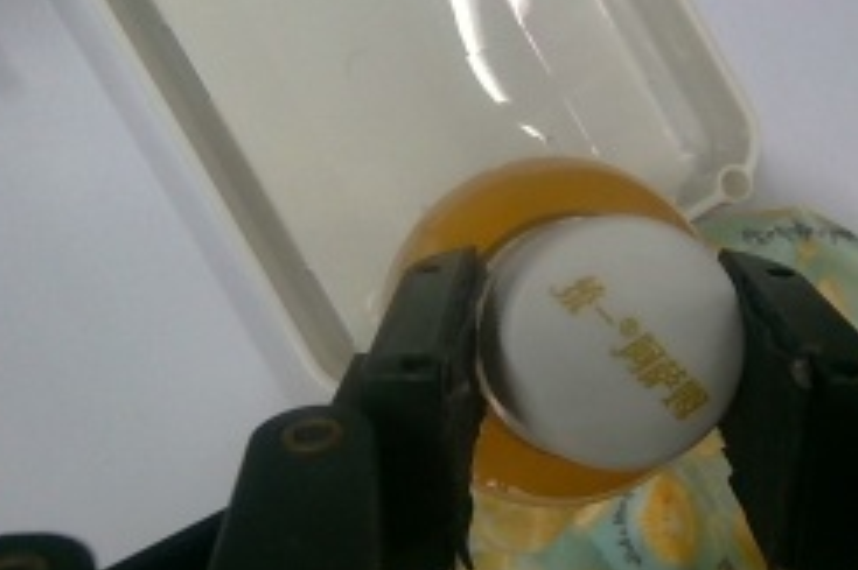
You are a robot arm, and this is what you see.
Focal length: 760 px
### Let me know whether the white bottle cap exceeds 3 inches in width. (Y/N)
N

